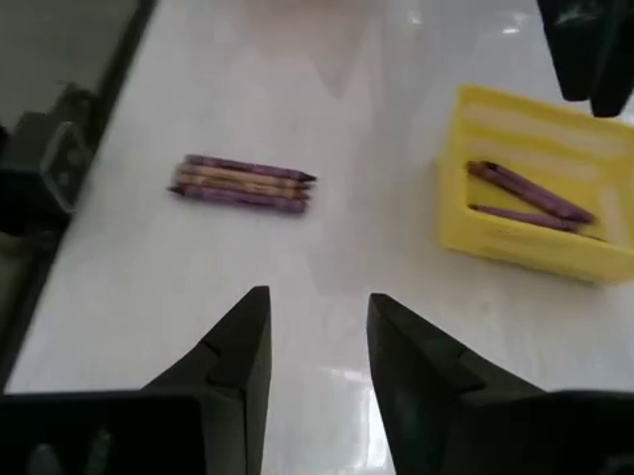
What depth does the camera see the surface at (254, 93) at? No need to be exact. 0.34 m
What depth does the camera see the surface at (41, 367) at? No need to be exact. 0.21 m
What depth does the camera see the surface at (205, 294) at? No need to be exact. 0.25 m
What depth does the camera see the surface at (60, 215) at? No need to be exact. 0.24 m
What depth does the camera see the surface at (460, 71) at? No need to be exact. 0.41 m
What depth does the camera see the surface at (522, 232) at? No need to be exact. 0.26 m
